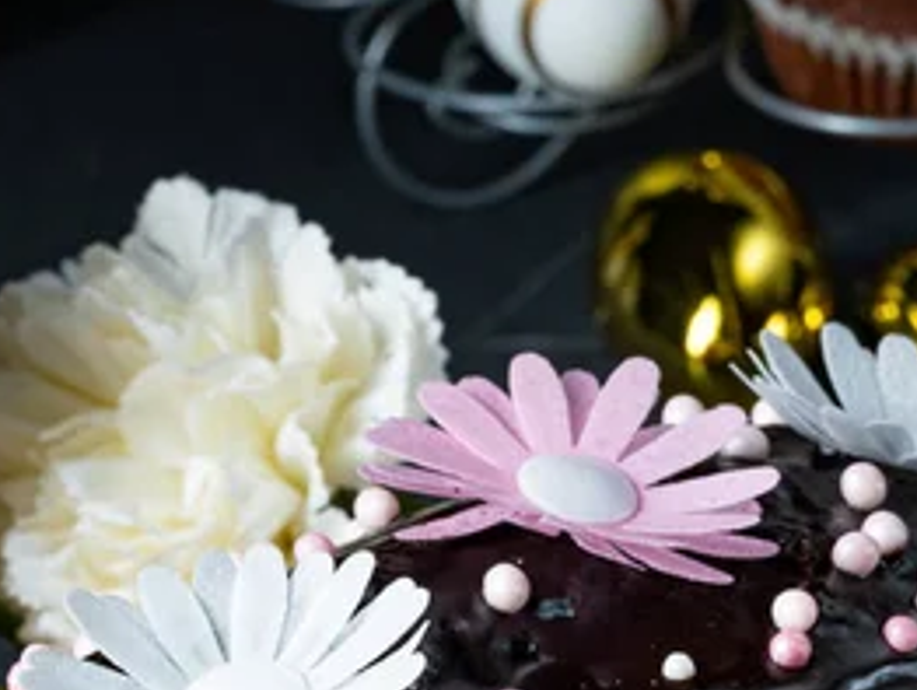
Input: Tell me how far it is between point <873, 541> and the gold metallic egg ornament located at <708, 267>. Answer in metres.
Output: That's roughly 0.243 m.
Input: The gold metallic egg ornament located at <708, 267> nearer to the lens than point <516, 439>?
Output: no
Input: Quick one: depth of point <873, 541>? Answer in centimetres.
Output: 57.9 cm, roughly.
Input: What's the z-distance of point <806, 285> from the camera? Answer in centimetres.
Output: I'd say 80.8 cm.
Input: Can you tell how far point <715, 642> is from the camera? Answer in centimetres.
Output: Its depth is about 56.7 cm.
